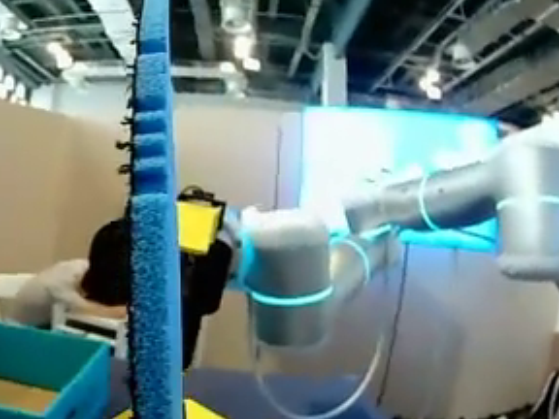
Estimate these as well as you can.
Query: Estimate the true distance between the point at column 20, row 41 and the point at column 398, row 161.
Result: 677 centimetres.
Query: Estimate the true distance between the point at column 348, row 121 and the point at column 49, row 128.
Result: 198 centimetres.
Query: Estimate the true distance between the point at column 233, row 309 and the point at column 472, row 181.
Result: 201 centimetres.
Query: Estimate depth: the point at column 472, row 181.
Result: 55 centimetres.
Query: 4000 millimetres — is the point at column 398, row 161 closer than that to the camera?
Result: Yes.
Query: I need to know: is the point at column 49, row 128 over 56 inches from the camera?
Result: Yes.
